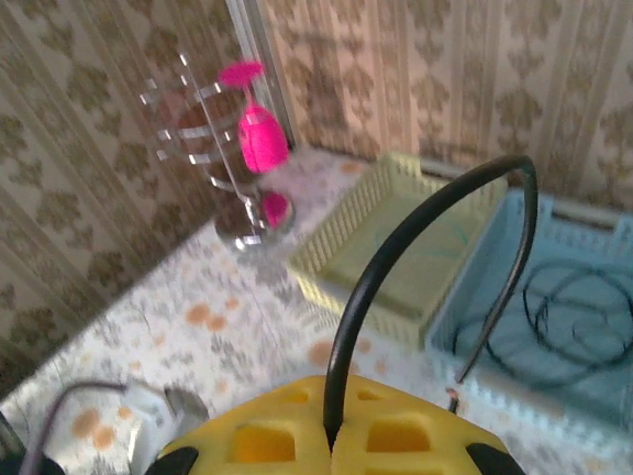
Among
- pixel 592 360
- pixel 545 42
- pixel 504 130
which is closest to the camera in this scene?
pixel 592 360

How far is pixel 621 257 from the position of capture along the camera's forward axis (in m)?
0.563

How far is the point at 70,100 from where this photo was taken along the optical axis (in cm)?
63.1

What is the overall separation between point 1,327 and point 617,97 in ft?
3.036

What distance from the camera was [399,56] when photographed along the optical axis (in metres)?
0.679

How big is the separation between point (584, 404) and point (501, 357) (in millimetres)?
96

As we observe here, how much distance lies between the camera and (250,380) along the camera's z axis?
57.4 cm

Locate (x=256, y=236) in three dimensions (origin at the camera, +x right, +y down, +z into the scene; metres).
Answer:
(-0.103, -0.001, 0.744)

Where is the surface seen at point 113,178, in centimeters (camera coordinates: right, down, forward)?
(-34.1, -9.9, 72.4)

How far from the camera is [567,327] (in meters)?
0.530

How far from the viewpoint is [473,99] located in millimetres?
648

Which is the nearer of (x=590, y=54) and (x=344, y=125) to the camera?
(x=590, y=54)

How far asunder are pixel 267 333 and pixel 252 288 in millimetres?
92

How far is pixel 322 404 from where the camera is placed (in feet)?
0.252

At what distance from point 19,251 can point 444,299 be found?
0.616m

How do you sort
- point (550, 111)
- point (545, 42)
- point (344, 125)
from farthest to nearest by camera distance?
1. point (344, 125)
2. point (550, 111)
3. point (545, 42)

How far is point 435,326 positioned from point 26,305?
2.048 feet

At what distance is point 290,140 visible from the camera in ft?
3.212

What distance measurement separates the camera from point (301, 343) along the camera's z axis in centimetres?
59.7

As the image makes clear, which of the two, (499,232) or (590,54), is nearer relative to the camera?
(590,54)

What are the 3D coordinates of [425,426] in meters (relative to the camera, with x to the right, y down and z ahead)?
(0.018, 0.031, 0.069)

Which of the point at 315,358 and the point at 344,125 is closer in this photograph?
the point at 315,358

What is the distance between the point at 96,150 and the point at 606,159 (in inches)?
29.92
